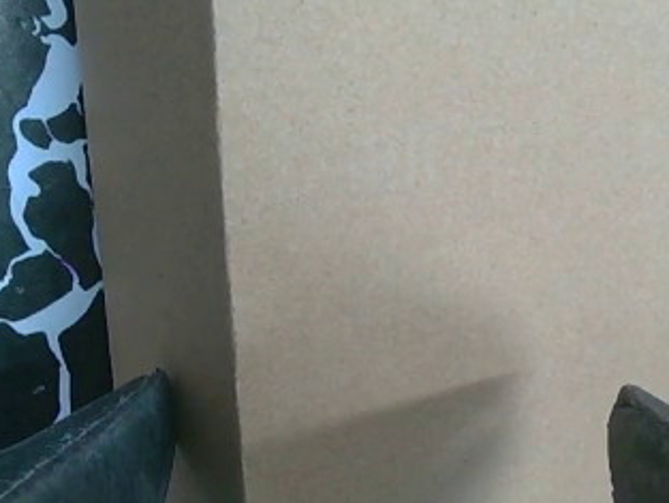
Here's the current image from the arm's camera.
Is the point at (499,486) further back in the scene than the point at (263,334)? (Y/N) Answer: Y
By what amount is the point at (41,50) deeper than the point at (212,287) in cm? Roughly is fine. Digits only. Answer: 4
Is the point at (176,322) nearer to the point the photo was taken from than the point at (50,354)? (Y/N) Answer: Y
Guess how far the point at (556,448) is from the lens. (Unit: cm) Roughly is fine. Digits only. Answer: 17
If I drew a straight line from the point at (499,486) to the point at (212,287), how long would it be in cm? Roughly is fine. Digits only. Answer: 7
